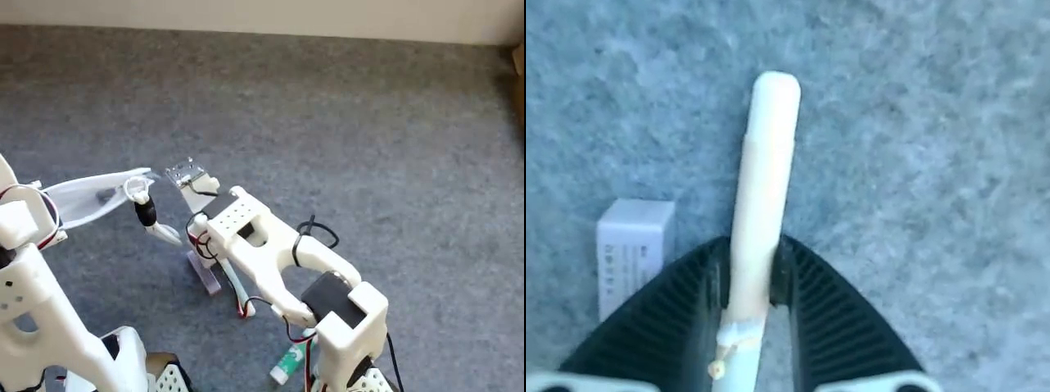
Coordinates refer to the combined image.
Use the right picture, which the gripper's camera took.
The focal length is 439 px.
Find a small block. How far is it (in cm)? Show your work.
Pixel: (633, 248)
Edge pixels: (597, 260), (663, 261)
Size in the image = sqrt((663 - 597)^2 + (261 - 260)^2) = 66 px
True size ≈ 1.5 cm
Distance = focal length * true size / size in the image = 439 * 1.5 / 66 = 10.0 cm
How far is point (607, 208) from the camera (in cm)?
11.6
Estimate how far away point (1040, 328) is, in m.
0.124
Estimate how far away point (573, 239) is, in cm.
11.9
